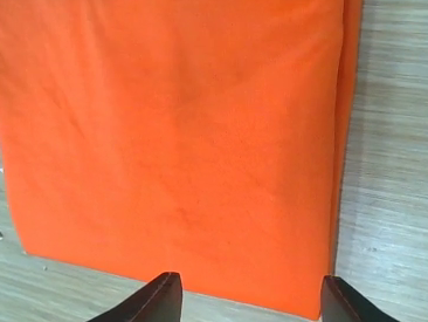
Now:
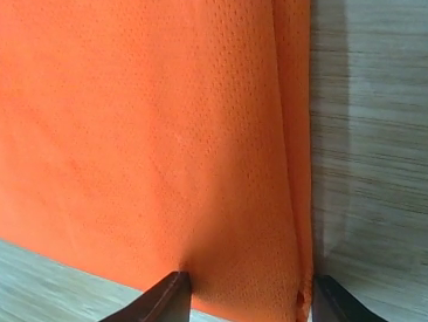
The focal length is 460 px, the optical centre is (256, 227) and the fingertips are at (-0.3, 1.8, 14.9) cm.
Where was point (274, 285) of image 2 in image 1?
[311, 284]
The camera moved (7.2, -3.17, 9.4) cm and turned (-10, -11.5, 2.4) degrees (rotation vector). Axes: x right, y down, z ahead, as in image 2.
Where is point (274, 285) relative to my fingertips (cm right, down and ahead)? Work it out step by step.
Same point in image 1: (311, 284)
Lens distortion: small
Corrected for the turn = (311, 284) rotated by (10, 11.5, -2.4) degrees = (409, 199)
Parallax in x = 409 - 274 = 135 px
Pixels from centre = 409 - 256 = 153 px
Depth = (focal length · move right - pixels from centre · move ahead) / parallax = (460 · 7.2 - 153 · 9.4) / 135 = (3312 - 1438.2) / 135 = 1873.8 / 135 = 13.9 cm
Right of the camera = (x - centre x) · depth / focal length = (274 - 256) · 13.9 / 460 = 0.5 cm
Down from the camera = (y - centre y) · depth / focal length = (285 - 227) · 13.9 / 460 = 1.8 cm
From the fingertips = (right, down, depth) - fingertips = (0.5, 1.8, 13.9) - (-0.3, 1.8, 14.9) = (0.8, 0.0, -1.0) cm
If I closed now, would that point be between the fingertips? yes
